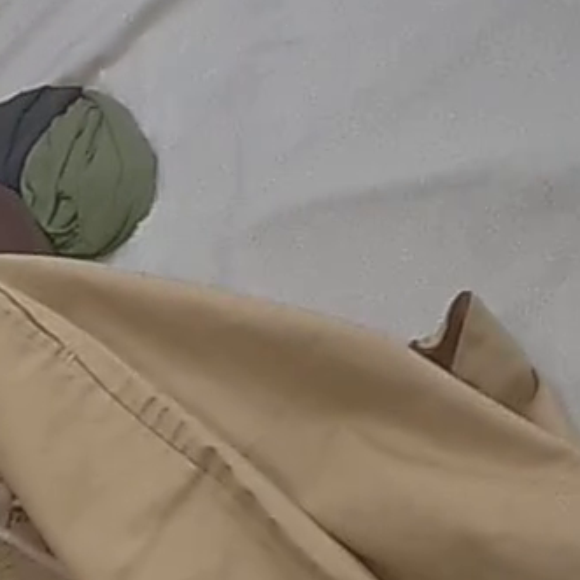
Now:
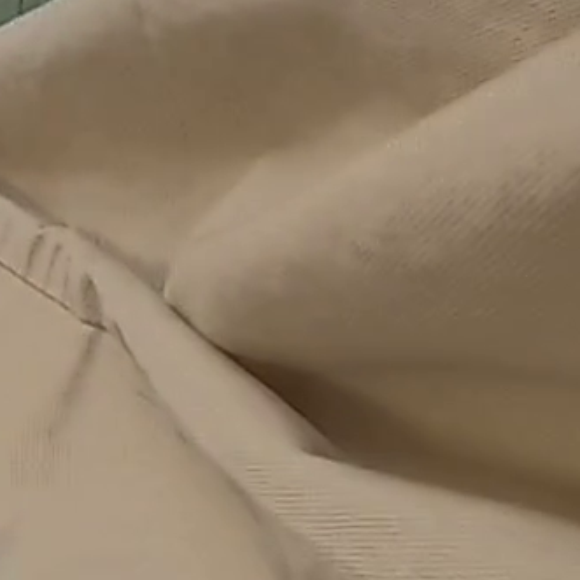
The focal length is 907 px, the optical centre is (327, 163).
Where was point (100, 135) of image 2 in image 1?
[268, 392]
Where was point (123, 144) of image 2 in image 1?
[280, 401]
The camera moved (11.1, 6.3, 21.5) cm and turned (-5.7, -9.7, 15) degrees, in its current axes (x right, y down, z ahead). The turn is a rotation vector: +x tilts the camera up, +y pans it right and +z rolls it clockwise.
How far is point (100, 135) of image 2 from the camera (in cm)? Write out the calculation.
Match in image 1: (268, 392)
Lens distortion: small
Corrected for the turn = (268, 392) rotated by (5.7, 9.7, -15) degrees = (469, 288)
Shift in x = 469 - 100 = 369 px
Pixels from centre = 469 - 327 = 142 px
Depth = (focal length * move right - pixels from centre * move ahead) / shift = (907 * 11.1 - 142 * 21.5) / 369 = (10067.7 - 3053) / 369 = 7014.7 / 369 = 19.0 cm
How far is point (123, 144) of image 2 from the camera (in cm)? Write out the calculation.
Match in image 1: (280, 401)
Lens distortion: small
Corrected for the turn = (280, 401) rotated by (5.7, 9.7, -15) degrees = (483, 294)
Shift in x = 483 - 123 = 360 px
Pixels from centre = 483 - 327 = 156 px
Depth = (focal length * move right - pixels from centre * move ahead) / shift = (907 * 11.1 - 156 * 21.5) / 360 = (10067.7 - 3354) / 360 = 6713.7 / 360 = 18.6 cm
